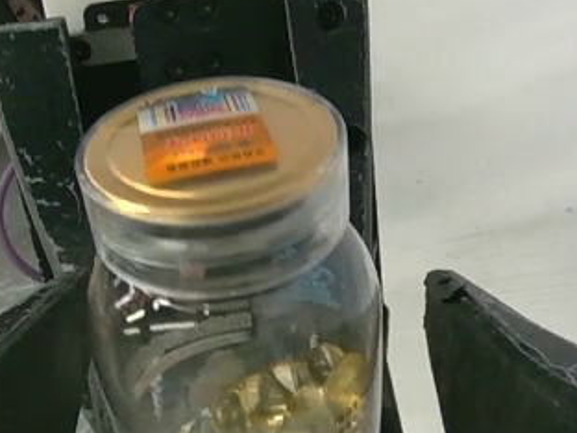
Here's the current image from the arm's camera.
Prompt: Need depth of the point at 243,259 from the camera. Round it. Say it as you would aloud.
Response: Ten centimetres.

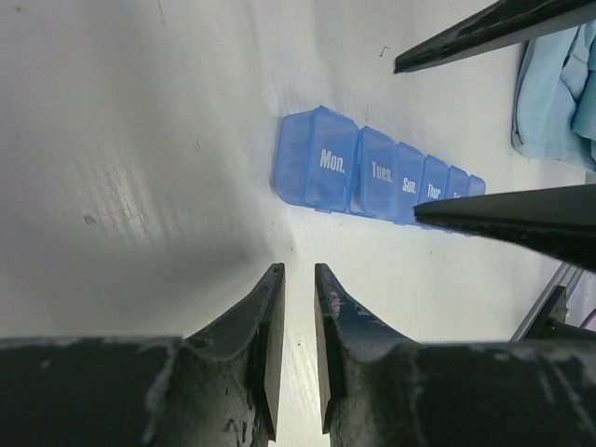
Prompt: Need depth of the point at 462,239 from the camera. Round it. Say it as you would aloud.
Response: Twenty-nine centimetres.

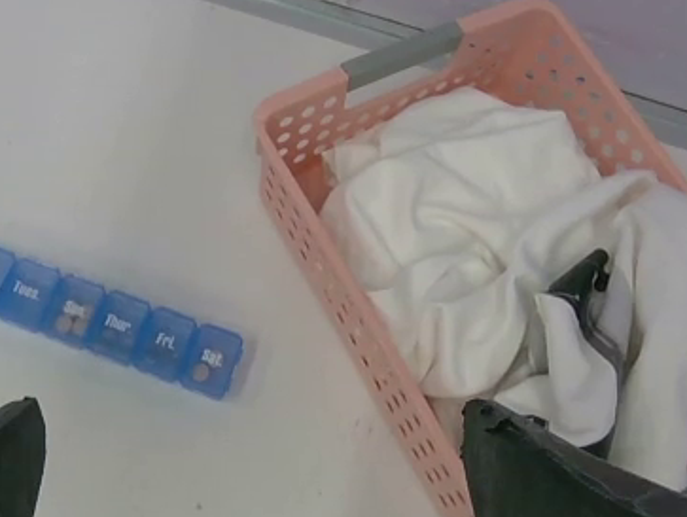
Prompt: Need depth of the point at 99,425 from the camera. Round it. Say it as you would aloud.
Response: Forty-one centimetres.

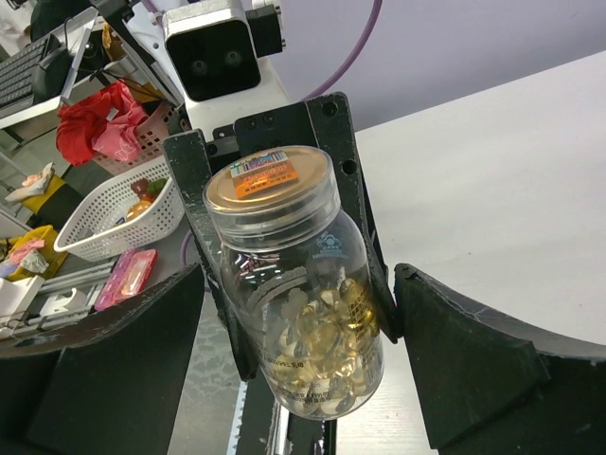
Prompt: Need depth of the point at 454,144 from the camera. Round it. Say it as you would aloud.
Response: Sixty-one centimetres.

